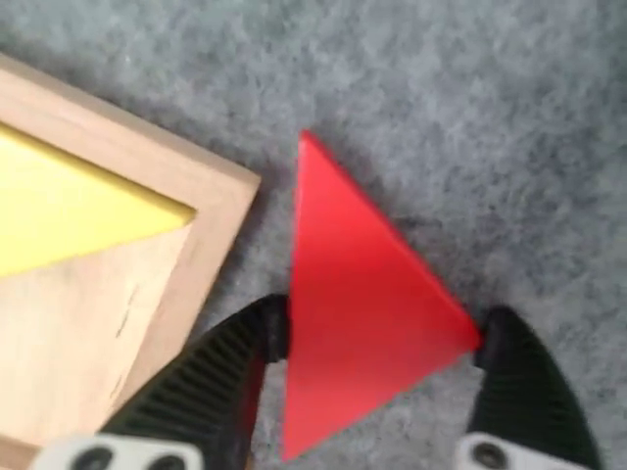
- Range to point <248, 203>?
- 4.0 inches
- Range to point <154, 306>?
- 4.6 inches
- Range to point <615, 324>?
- 4.7 inches
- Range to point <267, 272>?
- 4.5 inches
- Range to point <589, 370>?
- 5.0 inches
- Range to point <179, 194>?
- 3.9 inches
